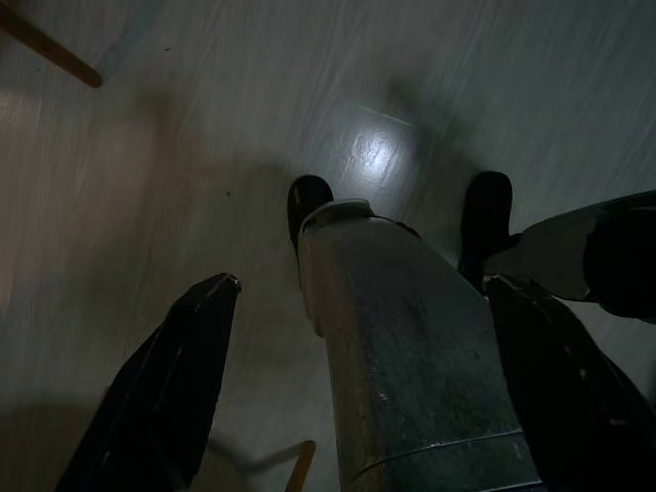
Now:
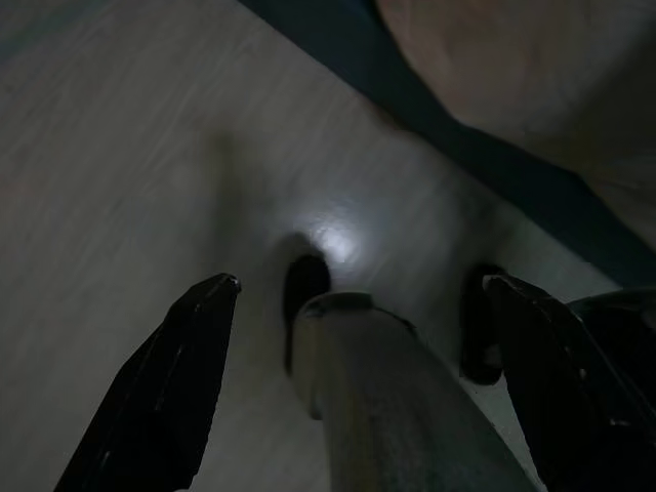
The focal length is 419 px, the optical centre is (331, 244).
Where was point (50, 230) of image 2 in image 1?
[241, 190]
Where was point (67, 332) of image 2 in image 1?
[282, 283]
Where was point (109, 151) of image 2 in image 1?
[273, 94]
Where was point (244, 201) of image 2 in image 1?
[415, 107]
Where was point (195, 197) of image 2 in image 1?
[367, 117]
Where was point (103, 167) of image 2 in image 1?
[271, 113]
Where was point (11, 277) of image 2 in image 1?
[219, 245]
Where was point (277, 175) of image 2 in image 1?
[442, 70]
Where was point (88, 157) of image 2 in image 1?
[255, 106]
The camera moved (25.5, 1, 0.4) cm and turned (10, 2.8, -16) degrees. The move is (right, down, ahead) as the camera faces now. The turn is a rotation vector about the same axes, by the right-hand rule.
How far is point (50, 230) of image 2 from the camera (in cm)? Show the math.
Same point in image 1: (241, 190)
Lens distortion: small
Corrected for the turn = (241, 190) rotated by (-10, -2.8, 16) degrees = (229, 237)
Shift in x = 229 - 50 = 179 px
Pixels from centre = 229 - 331 = -102 px
Depth = (focal length · move right - pixels from centre · move ahead) / shift = (419 · 25.5 - (-102) · 0.4) / 179 = (10684.5 - (-40.8)) / 179 = 10725.3 / 179 = 59.9 cm
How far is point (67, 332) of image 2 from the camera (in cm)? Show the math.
Same point in image 1: (282, 283)
Lens distortion: small
Corrected for the turn = (282, 283) rotated by (-10, -2.8, 16) degrees = (240, 340)
Shift in x = 240 - 67 = 173 px
Pixels from centre = 240 - 331 = -91 px
Depth = (focal length · move right - pixels from centre · move ahead) / shift = (419 · 25.5 - (-91) · 0.4) / 173 = (10684.5 - (-36.4)) / 173 = 10720.9 / 173 = 62.0 cm
